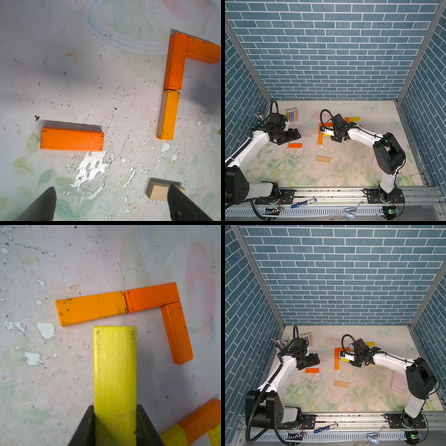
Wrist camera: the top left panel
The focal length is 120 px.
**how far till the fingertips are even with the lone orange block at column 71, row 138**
9 centimetres

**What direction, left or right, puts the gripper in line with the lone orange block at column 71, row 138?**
left

